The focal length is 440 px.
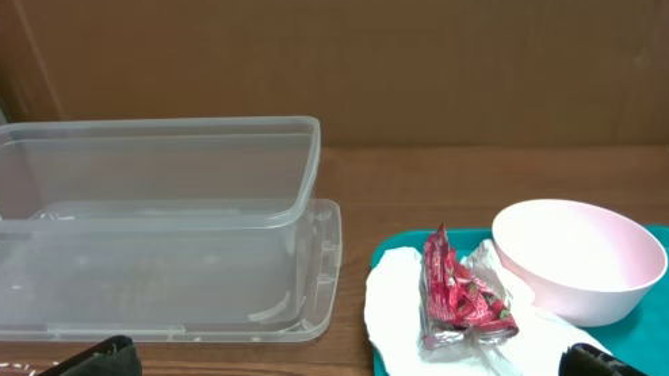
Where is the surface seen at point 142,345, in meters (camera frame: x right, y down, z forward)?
(-0.139, 0.115, 0.320)

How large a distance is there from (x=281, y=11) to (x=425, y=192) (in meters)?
0.283

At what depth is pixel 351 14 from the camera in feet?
1.776

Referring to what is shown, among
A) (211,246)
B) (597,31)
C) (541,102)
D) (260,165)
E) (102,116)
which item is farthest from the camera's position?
(102,116)

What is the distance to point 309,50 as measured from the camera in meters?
0.569

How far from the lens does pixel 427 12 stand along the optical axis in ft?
1.743

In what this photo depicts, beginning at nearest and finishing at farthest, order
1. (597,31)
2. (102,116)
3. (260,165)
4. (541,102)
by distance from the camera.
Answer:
(260,165) < (597,31) < (541,102) < (102,116)

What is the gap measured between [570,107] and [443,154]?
17.9 centimetres

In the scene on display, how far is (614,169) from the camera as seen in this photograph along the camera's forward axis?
0.526 metres

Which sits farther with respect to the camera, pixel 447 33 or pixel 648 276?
pixel 447 33

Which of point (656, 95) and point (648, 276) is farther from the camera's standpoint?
point (656, 95)

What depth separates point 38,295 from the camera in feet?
1.061

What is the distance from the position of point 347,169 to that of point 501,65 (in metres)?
0.235

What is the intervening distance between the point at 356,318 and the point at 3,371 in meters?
0.249

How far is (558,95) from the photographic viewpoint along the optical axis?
564 millimetres

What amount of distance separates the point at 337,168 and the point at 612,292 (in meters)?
0.355

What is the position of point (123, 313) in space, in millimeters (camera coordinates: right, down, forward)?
(-155, 93, 325)

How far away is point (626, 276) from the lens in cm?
31.6

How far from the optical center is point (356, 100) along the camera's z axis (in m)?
0.594

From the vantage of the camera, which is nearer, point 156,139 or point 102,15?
point 156,139

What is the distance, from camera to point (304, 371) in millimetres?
291

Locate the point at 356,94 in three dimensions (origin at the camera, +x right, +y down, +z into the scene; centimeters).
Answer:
(3.0, -12.5, 59.0)

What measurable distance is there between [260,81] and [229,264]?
36.0 centimetres
